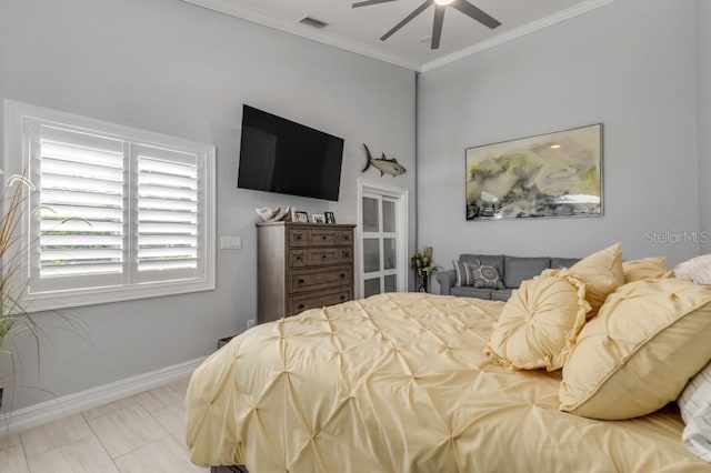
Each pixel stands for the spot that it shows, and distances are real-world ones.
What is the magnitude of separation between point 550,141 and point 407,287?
2.72 meters

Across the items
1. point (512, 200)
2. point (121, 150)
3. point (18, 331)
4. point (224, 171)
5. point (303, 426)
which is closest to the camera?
point (303, 426)

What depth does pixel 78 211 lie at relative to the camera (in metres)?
2.47

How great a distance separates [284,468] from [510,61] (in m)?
5.14

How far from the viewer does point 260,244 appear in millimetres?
3492

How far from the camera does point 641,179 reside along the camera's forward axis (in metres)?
3.77

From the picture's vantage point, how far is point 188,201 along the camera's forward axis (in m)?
3.06

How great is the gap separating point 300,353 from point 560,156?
4146 millimetres

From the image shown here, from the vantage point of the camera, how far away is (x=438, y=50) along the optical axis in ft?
16.3

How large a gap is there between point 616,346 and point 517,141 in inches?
165

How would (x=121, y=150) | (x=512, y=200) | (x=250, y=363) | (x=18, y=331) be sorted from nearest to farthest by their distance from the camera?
(x=250, y=363), (x=18, y=331), (x=121, y=150), (x=512, y=200)

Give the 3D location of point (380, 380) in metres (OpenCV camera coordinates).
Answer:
(0.08, 0.47, 1.15)

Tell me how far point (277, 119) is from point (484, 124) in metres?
2.94

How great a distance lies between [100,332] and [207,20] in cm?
280

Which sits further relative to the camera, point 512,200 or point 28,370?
point 512,200

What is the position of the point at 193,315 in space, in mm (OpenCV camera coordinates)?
(-1433, 704, 3119)

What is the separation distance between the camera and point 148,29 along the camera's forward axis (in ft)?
9.33

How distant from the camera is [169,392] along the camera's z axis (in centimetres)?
276

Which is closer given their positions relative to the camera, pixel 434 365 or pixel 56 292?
pixel 434 365

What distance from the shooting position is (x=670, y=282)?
3.30 ft

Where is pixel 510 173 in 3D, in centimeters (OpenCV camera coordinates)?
(202, -82, 459)

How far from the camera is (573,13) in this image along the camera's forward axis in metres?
4.11

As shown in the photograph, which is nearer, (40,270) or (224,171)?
(40,270)
